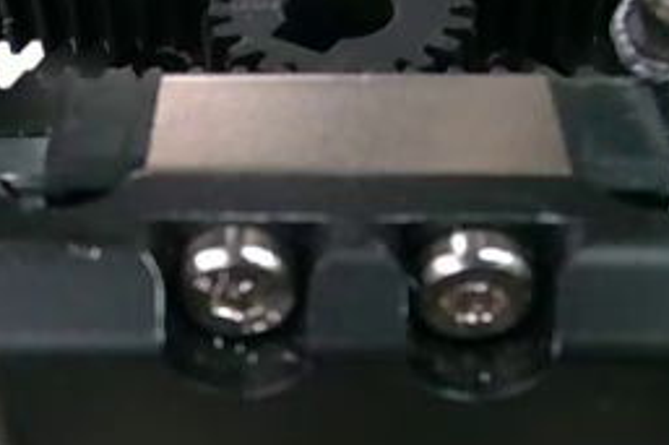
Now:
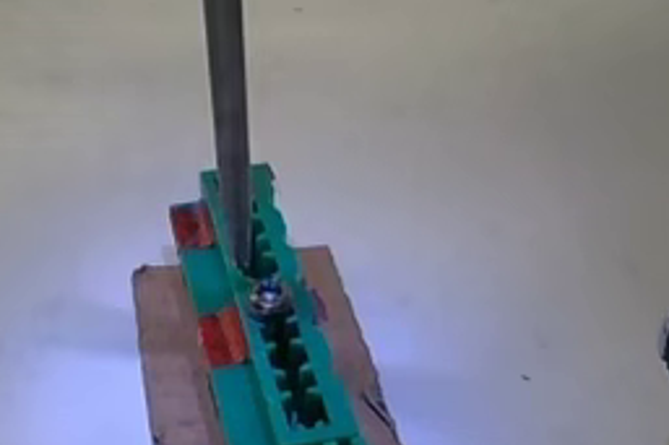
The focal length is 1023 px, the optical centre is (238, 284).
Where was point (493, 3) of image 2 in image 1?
out of view
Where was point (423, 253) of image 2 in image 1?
out of view
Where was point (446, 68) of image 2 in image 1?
out of view
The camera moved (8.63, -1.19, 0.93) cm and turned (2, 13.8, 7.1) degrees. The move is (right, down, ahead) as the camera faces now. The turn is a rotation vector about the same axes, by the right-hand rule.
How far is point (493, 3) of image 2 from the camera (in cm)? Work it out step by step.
In image 1: out of view, so can't triangulate
Depth ~ 19.3 cm
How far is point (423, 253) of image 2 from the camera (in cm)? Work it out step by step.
In image 1: out of view, so can't triangulate
Depth ~ 14.3 cm
